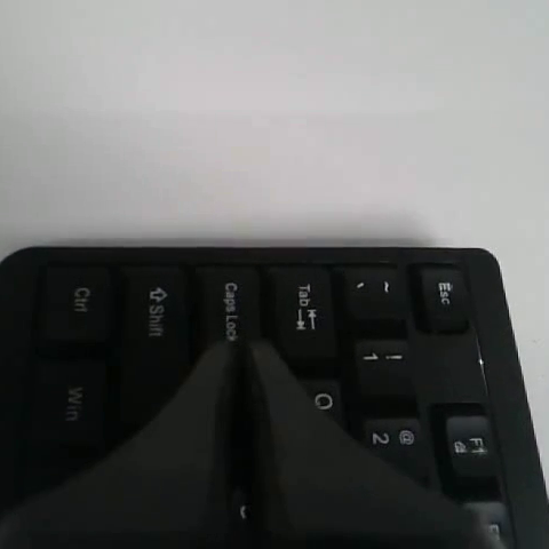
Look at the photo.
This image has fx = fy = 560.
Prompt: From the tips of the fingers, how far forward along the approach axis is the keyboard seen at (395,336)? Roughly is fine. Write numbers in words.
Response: Twenty-seven millimetres.

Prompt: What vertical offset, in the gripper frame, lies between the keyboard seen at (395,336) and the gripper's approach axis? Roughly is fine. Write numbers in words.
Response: Up two millimetres.

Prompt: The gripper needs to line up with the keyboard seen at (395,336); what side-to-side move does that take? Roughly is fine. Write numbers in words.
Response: Right forty-one millimetres.

